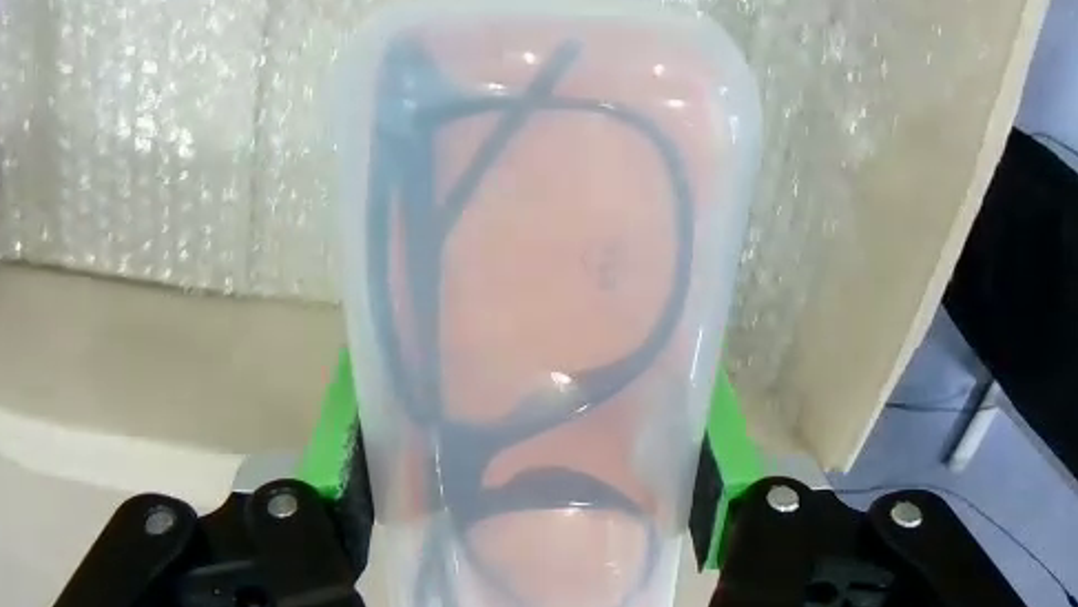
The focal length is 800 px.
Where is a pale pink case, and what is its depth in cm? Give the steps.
Location: (536, 306)
Opposite edges: (348, 321), (722, 336)
Apparent size = √((722 - 348)² + (336 - 321)²) = 374 px
Actual size ≈ 5.7 cm
Distance = focal length × actual size / apparent size = 800 × 5.7 / 374 = 12.2 cm
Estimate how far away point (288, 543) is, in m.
0.090
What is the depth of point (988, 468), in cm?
185.0
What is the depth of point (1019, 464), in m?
1.874
